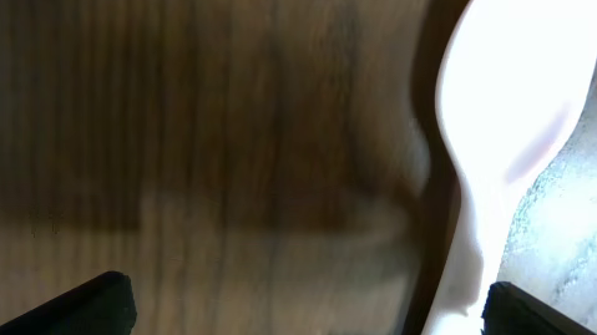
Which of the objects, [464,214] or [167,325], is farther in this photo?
[167,325]

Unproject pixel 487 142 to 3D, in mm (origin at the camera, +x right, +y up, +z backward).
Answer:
(47, 6, -98)

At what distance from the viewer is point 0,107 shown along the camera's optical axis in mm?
108

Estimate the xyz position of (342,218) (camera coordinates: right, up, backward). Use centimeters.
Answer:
(1.2, -1.4, -11.0)

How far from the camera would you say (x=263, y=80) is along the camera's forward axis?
10.0cm

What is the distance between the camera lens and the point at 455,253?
0.110 meters

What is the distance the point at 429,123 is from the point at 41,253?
0.117 meters

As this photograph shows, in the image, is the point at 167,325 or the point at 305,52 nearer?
the point at 305,52

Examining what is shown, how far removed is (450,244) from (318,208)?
0.124 feet

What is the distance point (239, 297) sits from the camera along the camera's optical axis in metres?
0.121

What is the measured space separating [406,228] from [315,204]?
26 mm

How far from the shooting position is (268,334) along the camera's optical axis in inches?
4.89

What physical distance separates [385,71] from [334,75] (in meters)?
0.012

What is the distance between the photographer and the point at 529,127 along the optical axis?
0.317 ft

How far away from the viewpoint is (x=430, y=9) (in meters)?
0.092

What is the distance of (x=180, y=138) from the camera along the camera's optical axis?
107 mm

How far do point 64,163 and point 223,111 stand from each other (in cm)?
4.8

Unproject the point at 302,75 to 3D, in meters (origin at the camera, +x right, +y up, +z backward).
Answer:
(0.001, 0.023, -0.099)

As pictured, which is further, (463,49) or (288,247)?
(288,247)

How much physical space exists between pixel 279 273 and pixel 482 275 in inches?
2.21

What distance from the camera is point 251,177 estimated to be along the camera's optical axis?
109mm
